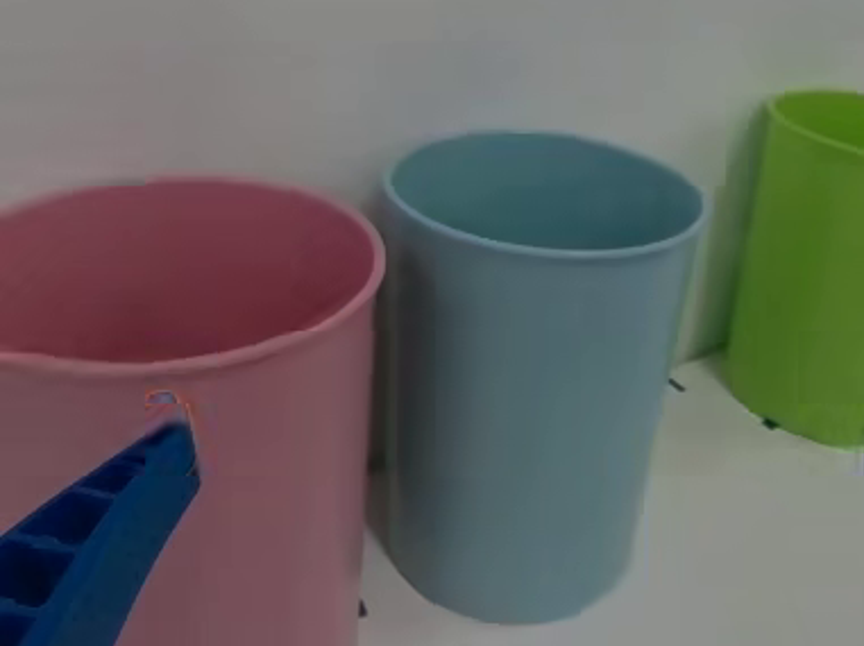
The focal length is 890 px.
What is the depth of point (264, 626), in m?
0.35
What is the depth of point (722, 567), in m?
0.52
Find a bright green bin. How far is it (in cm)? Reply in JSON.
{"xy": [862, 252], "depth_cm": 58.9}
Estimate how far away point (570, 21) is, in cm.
53.8
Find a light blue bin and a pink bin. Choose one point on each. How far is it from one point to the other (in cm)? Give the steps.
Light blue bin: at (531, 388), depth ≈ 41.5 cm
Pink bin: at (255, 549), depth ≈ 32.9 cm
Gap in the image plane ≈ 11.0 cm
Depth gap = 41.5 - 32.9 = 8.6 cm
Straight-line distance = sqrt(gap in the image plane^2 + depth gap^2) = sqrt(11.0^2 + 8.6^2) = 14.0 cm
